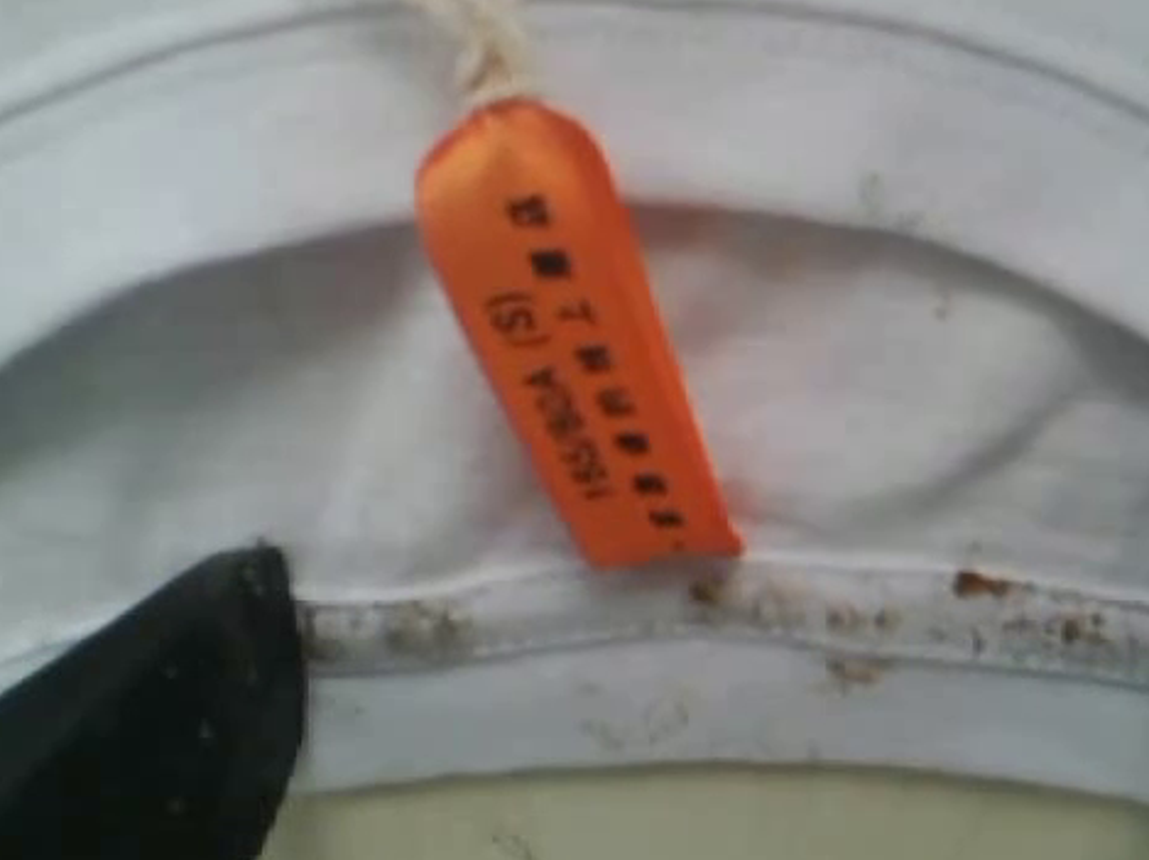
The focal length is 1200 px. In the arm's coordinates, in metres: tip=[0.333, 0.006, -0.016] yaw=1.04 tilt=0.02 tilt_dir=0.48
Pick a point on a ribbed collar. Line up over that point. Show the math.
Ribbed collar: pixel (753, 665)
Where the gripper would land: (738, 611)
Gap right in the picture ≈ 0.002 m
Gap up in the picture ≈ -0.007 m
Picture right, in the arm's axes = (cos(yaw), sin(yaw)) = (cos(1.04), sin(1.04)) = (0.506, 0.862)
Picture up, in the arm's axes = (-sin(yaw), cos(yaw)) = (-0.862, 0.506)
Move = gap right * picture right + gap up * picture up = 0.002 * (0.506, 0.862) + (-0.007) * (-0.862, 0.506) = (0.007, -0.002) m
Goal = tip + move = (0.333, 0.006) + (0.007, -0.002) = (0.340, 0.004) m
Length of the move = sqrt(0.007^2 + (-0.002)^2) = 0.007 m
Already lined up (within 0.02 m)? 0.007 < 0.02, so yes
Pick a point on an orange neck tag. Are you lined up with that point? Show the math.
Orange neck tag: pixel (569, 341)
Where the gripper would land: (738, 611)
Gap right in the picture ≈ -0.014 m
Gap up in the picture ≈ 0.036 m
Picture right, in the arm's axes = (cos(yaw), sin(yaw)) = (cos(1.04), sin(1.04)) = (0.506, 0.862)
Picture up, in the arm's axes = (-sin(yaw), cos(yaw)) = (-0.862, 0.506)
Move = gap right * picture right + gap up * picture up = -0.014 * (0.506, 0.862) + 0.036 * (-0.862, 0.506) = (-0.038, 0.006) m
Goal = tip + move = (0.333, 0.006) + (-0.038, 0.006) = (0.295, 0.012) m
Length of the move = sqrt((-0.038)^2 + 0.006^2) = 0.038 m
Lined up (within 0.02 m)? 0.038 >= 0.02, so no
